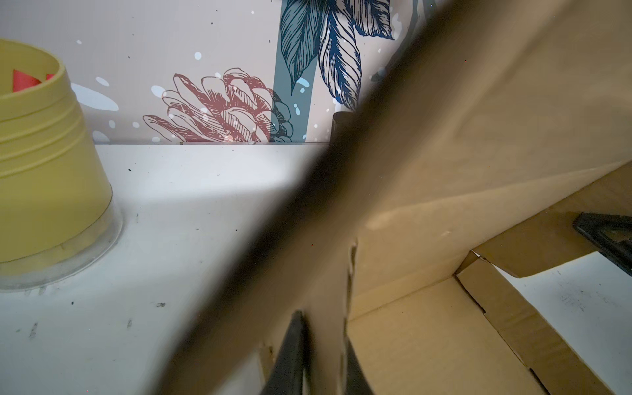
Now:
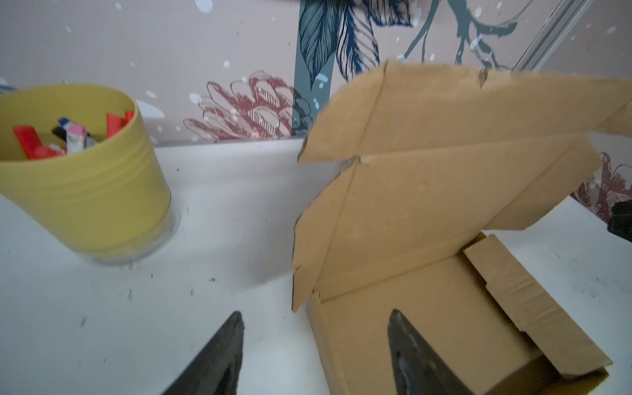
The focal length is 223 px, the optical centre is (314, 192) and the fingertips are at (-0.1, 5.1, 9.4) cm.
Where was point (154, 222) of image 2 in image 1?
[82, 227]
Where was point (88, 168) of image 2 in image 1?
out of view
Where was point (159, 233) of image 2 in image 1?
[89, 244]
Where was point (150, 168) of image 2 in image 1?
[78, 151]
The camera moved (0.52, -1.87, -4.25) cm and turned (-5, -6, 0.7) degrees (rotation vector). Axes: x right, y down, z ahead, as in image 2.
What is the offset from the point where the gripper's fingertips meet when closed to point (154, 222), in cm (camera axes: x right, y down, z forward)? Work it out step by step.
In image 1: (82, 227)
Lens distortion: small
With the camera's turn undone = (82, 227) rotated by (5, 6, -0.7) degrees = (128, 207)
Parallax in x = 128 − 154 = -26 px
Pixels from centre = 128 − 314 = -186 px
Depth = (focal length × move right − pixels from centre × move ahead) / parallax = (223 × 0.52 − (-186) × (-4.25)) / (-26) = (115.96 − 790.5) / (-26) = -674.54 / (-26) = 25.9 cm
Right of the camera ≈ -18.7 cm
Down from the camera ≈ 3.2 cm
From the fingertips = (right, down, depth) − fingertips = (-18.7, 3.2, 25.9) − (-0.1, 5.1, 9.4) = (-18.6, -1.9, 16.5) cm
Between the fingers? no
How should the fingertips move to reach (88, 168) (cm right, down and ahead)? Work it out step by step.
In image 1: out of view, so can't triangulate
Estimated depth ≈ 17.3 cm
Right of the camera ≈ -17.7 cm
Down from the camera ≈ -1.8 cm
From the fingertips = (right, down, depth) − fingertips = (-17.7, -1.8, 17.3) − (-0.1, 5.1, 9.4) = (-17.6, -6.9, 7.9) cm
Between the fingers? no
